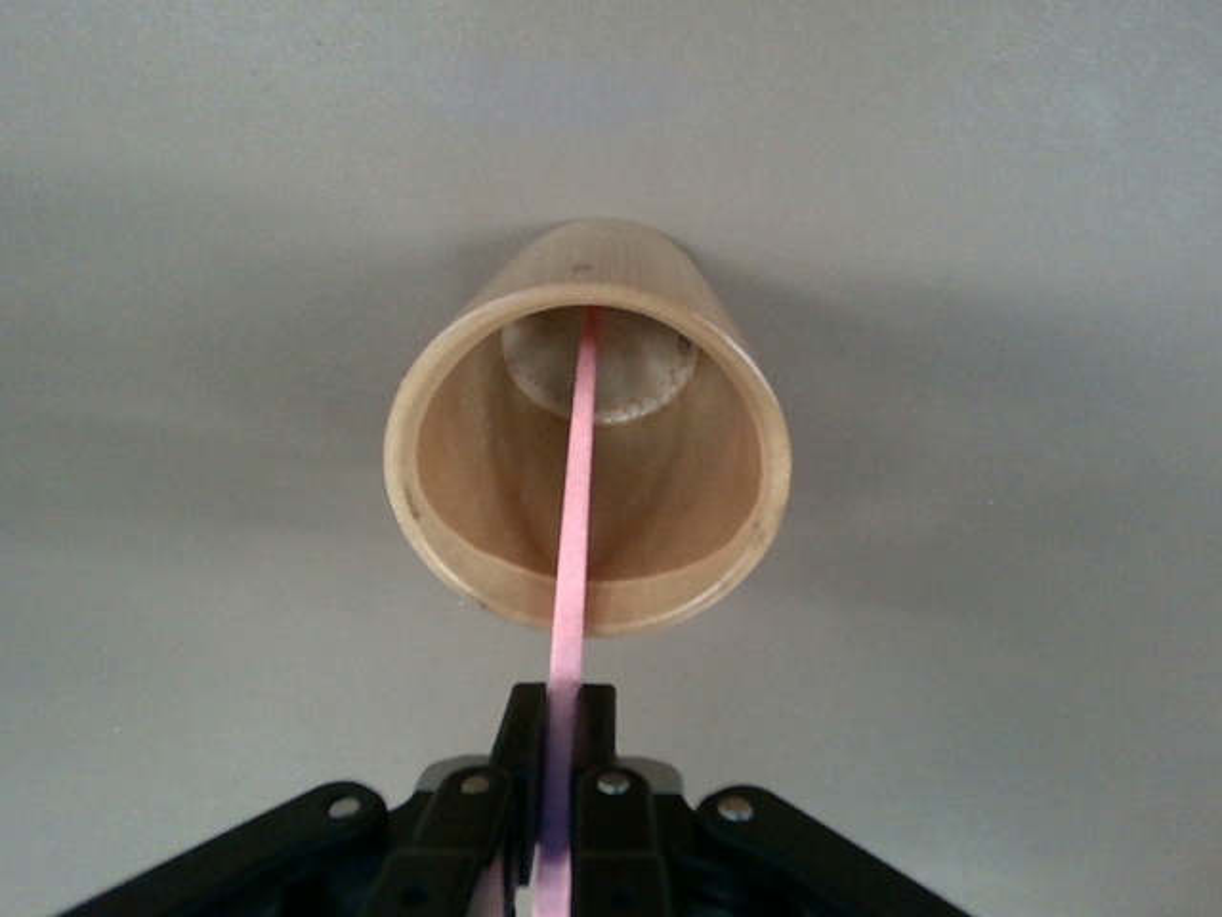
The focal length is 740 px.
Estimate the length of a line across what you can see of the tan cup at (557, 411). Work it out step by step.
True size ~ 8.0 cm
Endpoints: (462, 316), (732, 586)
Size in pixels = sqrt((732 - 462)**2 + (586 - 316)**2) = 382 px
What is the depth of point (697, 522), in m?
0.186
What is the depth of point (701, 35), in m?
0.229
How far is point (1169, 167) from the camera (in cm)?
24.2
